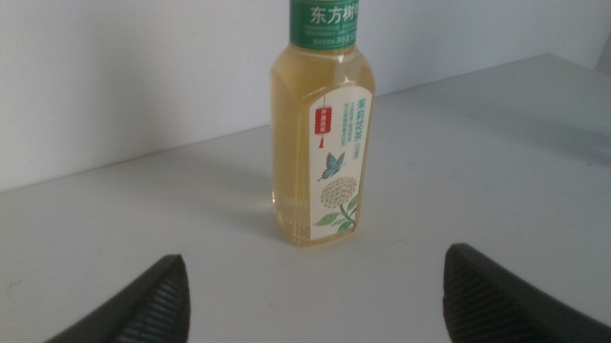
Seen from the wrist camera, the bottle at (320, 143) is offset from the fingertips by 6 millimeters to the right.
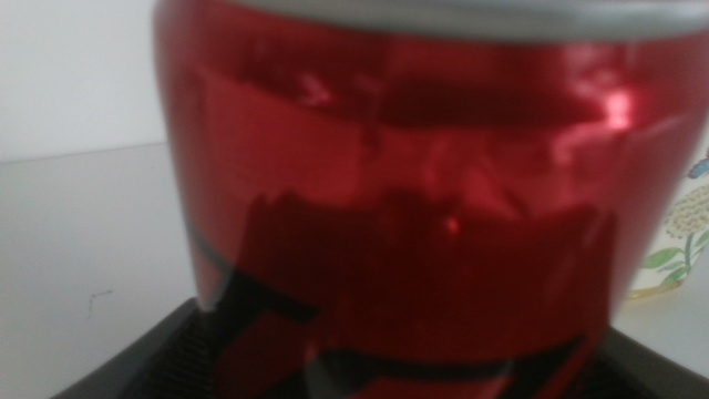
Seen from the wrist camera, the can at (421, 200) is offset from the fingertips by 31 millimeters to the right.
